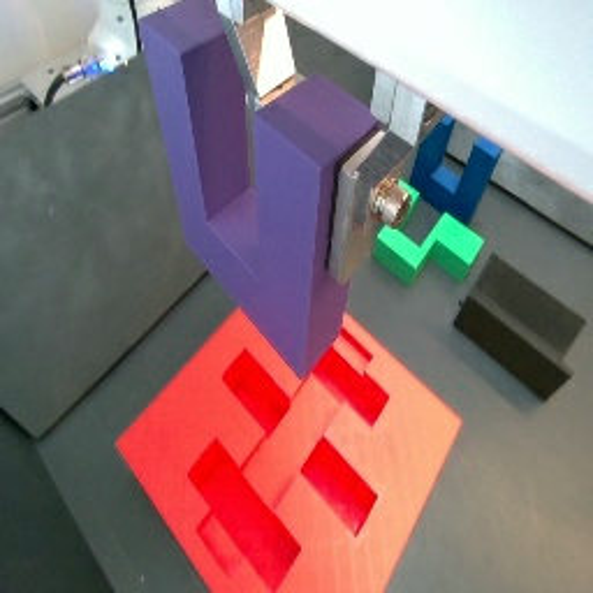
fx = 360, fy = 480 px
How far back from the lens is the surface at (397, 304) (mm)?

472 mm

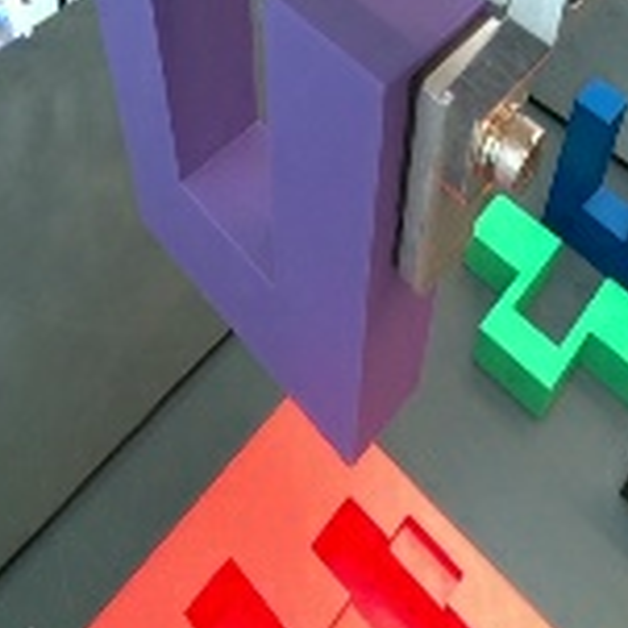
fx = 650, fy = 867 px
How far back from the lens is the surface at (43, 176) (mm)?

429 mm

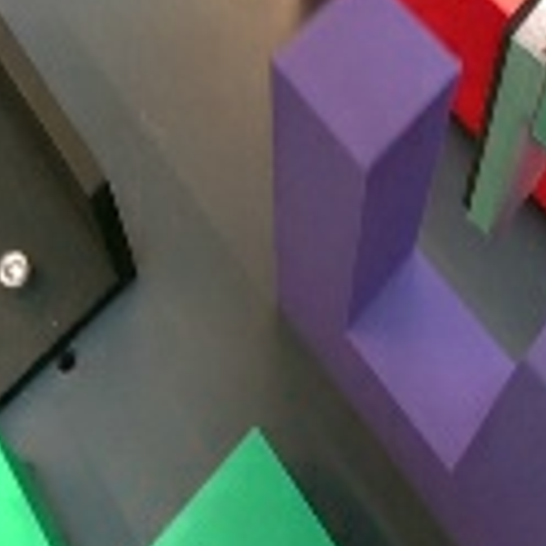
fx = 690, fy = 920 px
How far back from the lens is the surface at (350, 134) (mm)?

140 mm

